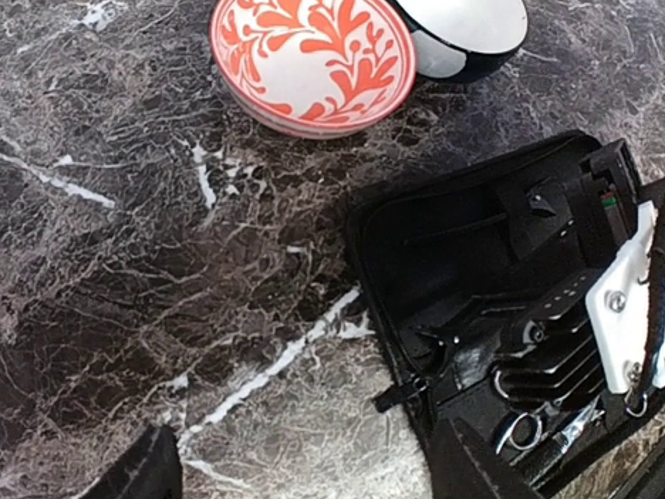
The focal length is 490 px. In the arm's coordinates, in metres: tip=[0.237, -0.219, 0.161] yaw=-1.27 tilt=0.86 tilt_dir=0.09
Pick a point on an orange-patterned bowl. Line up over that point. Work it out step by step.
Orange-patterned bowl: at (313, 51)
Where the gripper would land: (237, 416)
Offset right in the picture ≈ 0.039 m
Offset up in the picture ≈ 0.214 m
Picture right, in the arm's axes = (cos(yaw), sin(yaw)) = (cos(-1.27), sin(-1.27)) = (0.296, -0.955)
Picture up, in the arm's axes = (-sin(yaw), cos(yaw)) = (0.955, 0.296)
Move = offset right × picture right + offset up × picture up = 0.039 × (0.296, -0.955) + 0.214 × (0.955, 0.296) = (0.216, 0.026) m
Goal = tip + move = (0.237, -0.219) + (0.216, 0.026) = (0.453, -0.193) m
Length of the move = √(0.216² + 0.026²) = 0.218 m
Lined up already (within 0.02 m)? 0.218 ≥ 0.02, so no
